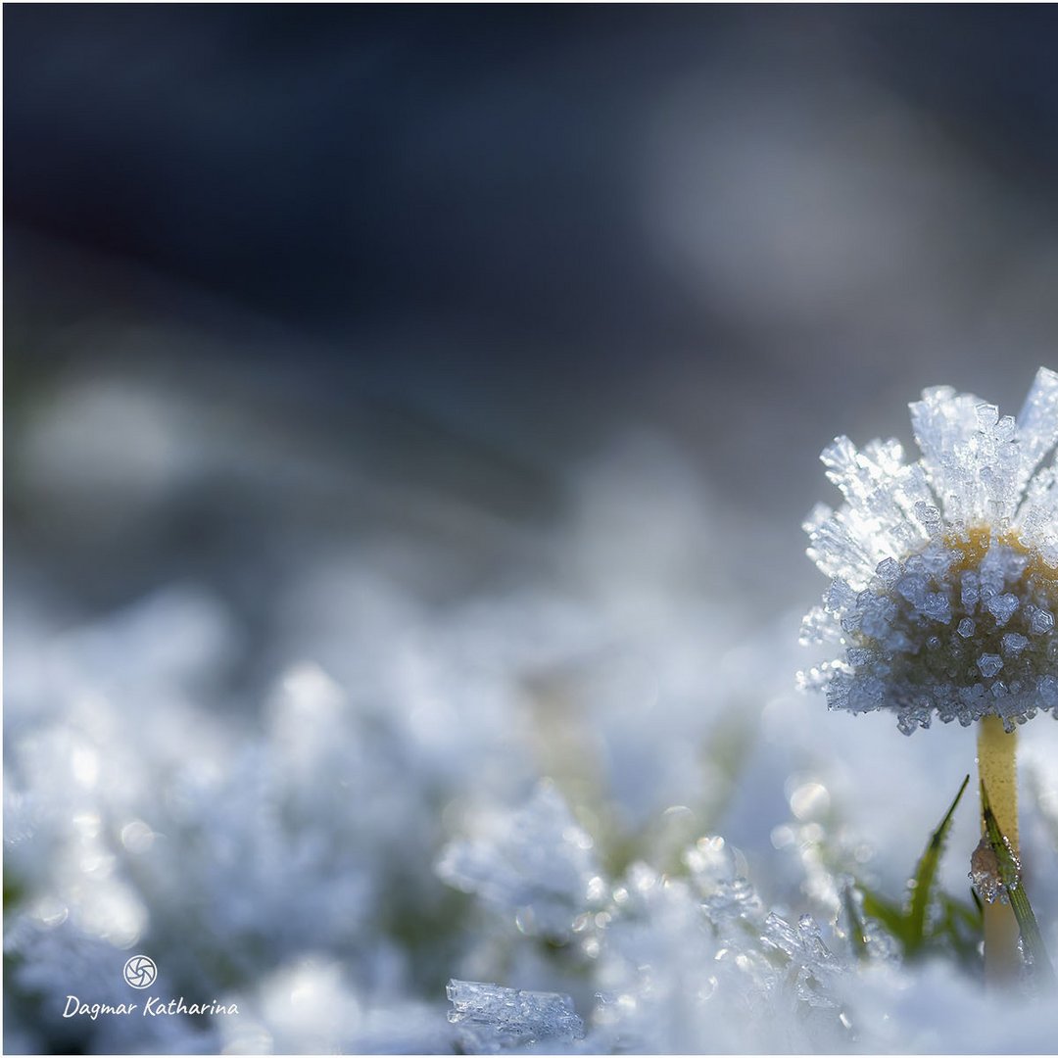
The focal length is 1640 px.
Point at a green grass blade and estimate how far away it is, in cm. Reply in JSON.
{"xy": [1016, 895], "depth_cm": 7.1}
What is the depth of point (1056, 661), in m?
0.07
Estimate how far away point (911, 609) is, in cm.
6.8
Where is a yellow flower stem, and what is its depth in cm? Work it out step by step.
Pixel: (1007, 823)
Edge pixels: (998, 719), (1001, 977)
Apparent span = √((1001 - 998)² + (977 - 719)²) = 258 px
True span ≈ 1.1 cm
Depth = focal length × true span / apparent span = 1640 × 1.1 / 258 = 7.0 cm
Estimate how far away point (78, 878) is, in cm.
9.0
